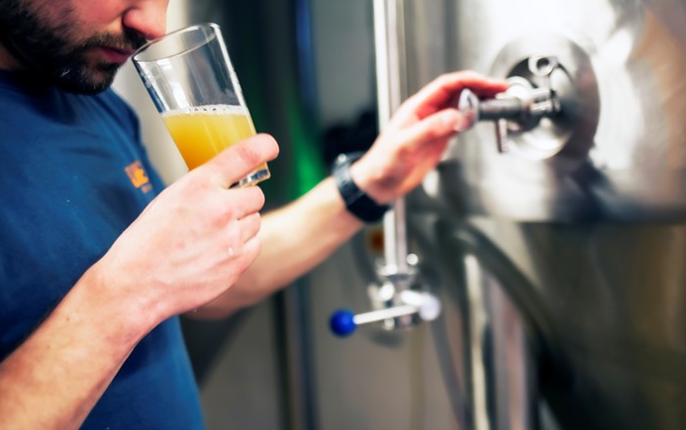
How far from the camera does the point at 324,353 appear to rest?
1088mm

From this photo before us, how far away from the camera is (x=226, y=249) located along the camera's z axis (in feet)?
1.74

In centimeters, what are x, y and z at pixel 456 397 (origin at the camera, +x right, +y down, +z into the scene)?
(17, 28, 94)

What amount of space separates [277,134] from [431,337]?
0.41m

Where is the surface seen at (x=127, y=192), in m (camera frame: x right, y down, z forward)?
(-0.24, -0.02, 0.69)

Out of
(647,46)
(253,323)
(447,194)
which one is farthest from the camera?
(253,323)

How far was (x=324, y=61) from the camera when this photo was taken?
39.6 inches

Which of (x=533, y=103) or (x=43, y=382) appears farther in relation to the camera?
(x=533, y=103)

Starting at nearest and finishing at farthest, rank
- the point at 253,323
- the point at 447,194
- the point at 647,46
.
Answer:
1. the point at 647,46
2. the point at 447,194
3. the point at 253,323

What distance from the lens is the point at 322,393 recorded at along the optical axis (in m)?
1.09

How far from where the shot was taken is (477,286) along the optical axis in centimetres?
85

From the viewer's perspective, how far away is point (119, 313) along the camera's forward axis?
0.49 metres

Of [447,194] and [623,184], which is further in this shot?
[447,194]

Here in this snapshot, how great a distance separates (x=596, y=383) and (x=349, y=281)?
433 millimetres

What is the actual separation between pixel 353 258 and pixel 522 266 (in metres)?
0.32

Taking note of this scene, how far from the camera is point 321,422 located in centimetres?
110

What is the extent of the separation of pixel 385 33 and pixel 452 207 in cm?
27

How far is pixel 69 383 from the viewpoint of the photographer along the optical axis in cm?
48

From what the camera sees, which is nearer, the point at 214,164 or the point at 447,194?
the point at 214,164

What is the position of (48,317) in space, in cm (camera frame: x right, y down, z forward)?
(-23, 8, 49)

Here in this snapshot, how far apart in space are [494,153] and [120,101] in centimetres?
49

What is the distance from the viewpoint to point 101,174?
655mm

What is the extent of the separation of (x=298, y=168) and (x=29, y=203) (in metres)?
0.52
